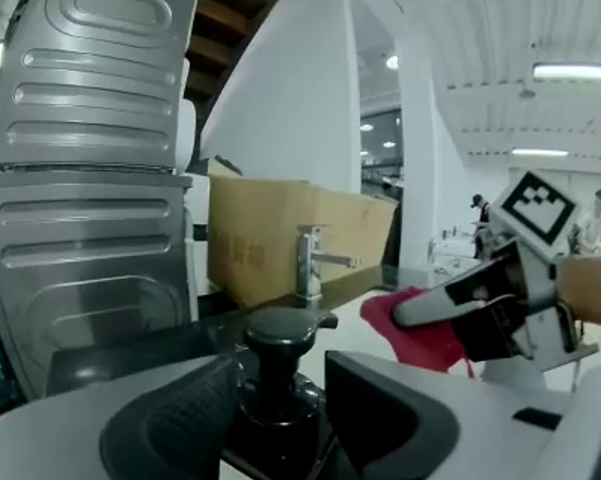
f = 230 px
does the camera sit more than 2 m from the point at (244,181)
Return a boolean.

false

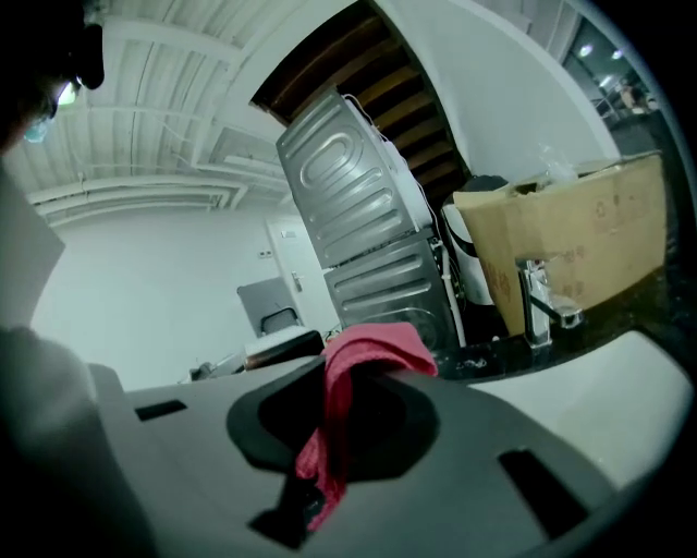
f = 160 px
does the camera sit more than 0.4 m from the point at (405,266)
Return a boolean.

true

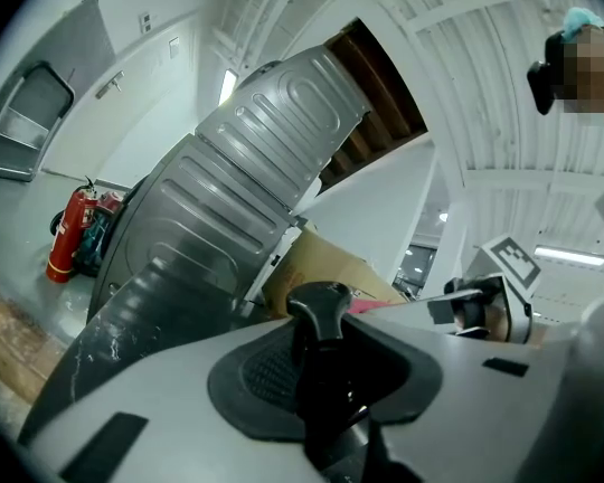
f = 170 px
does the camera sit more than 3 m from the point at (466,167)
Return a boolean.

false

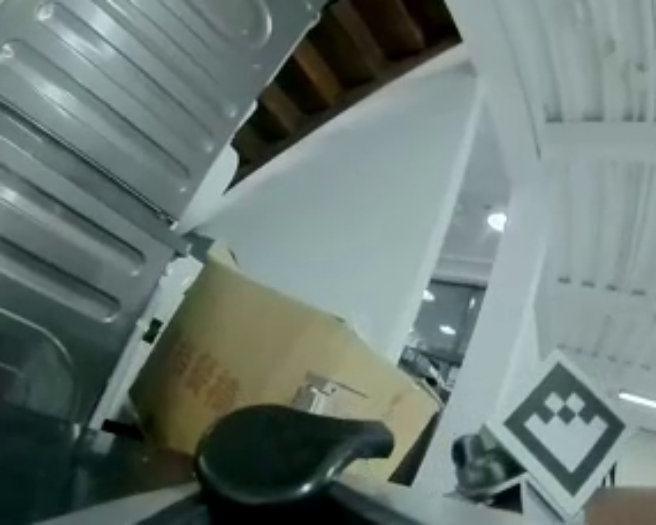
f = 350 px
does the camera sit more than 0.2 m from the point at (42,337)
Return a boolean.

true

